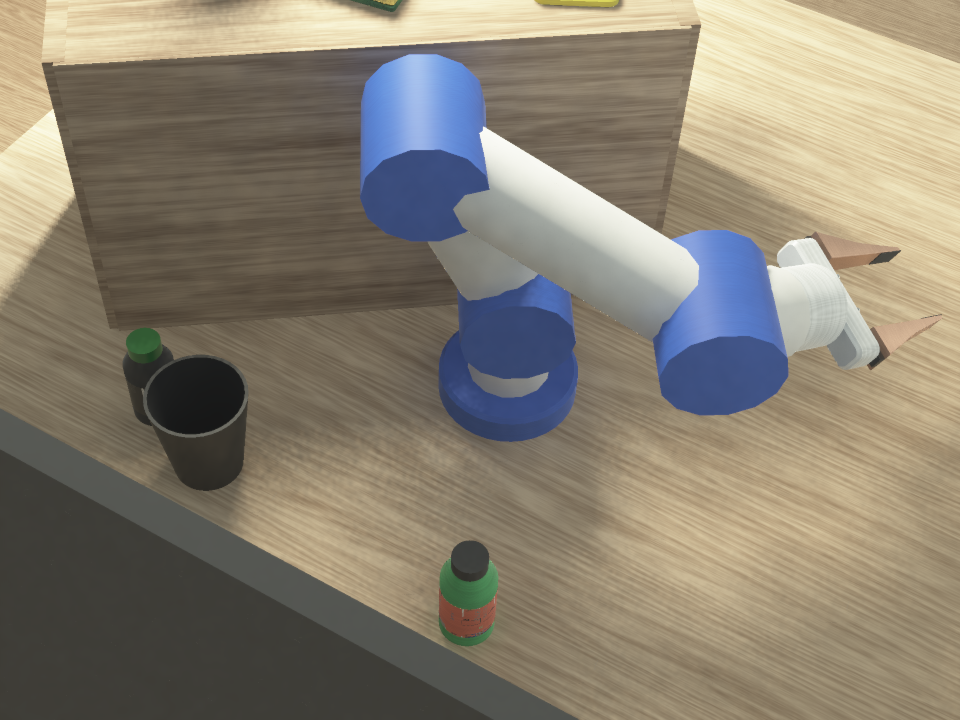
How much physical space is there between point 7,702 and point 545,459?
1.651ft

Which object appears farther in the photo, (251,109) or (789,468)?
(789,468)

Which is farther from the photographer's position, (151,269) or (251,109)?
(151,269)

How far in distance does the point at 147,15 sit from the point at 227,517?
0.43 meters

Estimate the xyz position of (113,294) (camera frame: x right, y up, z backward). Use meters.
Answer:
(-0.344, 0.061, -1.359)

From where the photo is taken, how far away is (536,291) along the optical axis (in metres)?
1.21

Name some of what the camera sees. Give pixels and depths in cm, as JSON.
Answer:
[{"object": "bottle", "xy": [468, 594], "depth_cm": 114.1}]

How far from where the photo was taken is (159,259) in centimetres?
133.0

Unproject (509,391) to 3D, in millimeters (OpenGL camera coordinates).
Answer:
(27, -29, -1314)

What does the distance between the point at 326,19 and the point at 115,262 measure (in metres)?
0.31

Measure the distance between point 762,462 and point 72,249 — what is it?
0.71 m

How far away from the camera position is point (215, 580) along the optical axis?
71.6 cm

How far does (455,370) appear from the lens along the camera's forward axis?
133.9 centimetres

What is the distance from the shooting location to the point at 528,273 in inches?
47.69

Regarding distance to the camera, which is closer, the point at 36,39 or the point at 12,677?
the point at 12,677

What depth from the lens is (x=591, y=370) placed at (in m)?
1.39

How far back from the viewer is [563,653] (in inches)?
47.25

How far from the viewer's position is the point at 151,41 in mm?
1167
